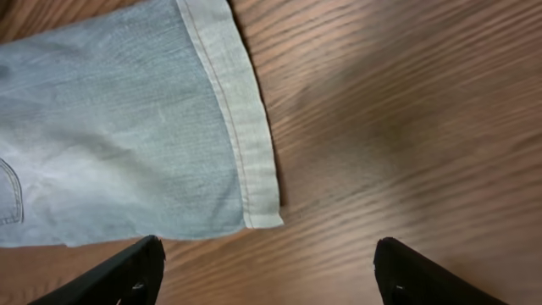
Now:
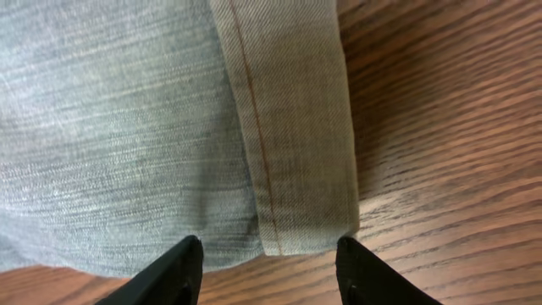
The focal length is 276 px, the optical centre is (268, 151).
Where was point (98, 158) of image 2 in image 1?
[184, 182]
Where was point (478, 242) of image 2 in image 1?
[349, 225]
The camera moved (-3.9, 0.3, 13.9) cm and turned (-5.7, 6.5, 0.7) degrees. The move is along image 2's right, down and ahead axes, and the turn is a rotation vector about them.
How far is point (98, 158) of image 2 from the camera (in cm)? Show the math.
Same point in image 1: (184, 182)
Lens distortion: small
Without the rotation = (184, 182) rotated by (5.7, -6.5, -0.7) degrees = (149, 156)
Shift in x = 149 − 98 = 51 px
Pixels from centre = 149 − 268 = -119 px
Depth = (focal length × move right − pixels from centre × move ahead) / shift = (276 × (-3.9) − (-119) × 13.9) / 51 = (-1076.4 − (-1654.1)) / 51 = 577.7 / 51 = 11.3 cm
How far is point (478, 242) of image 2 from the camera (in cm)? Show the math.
Same point in image 1: (349, 225)
Lens distortion: small
Without the rotation = (349, 225) rotated by (5.7, -6.5, -0.7) degrees = (315, 194)
Shift in x = 315 − 478 = -163 px
Pixels from centre = 315 − 268 = 47 px
Depth = (focal length × move right − pixels from centre × move ahead) / shift = (276 × (-3.9) − 47 × 13.9) / (-163) = (-1076.4 − 653.3) / (-163) = -1729.7 / (-163) = 10.6 cm
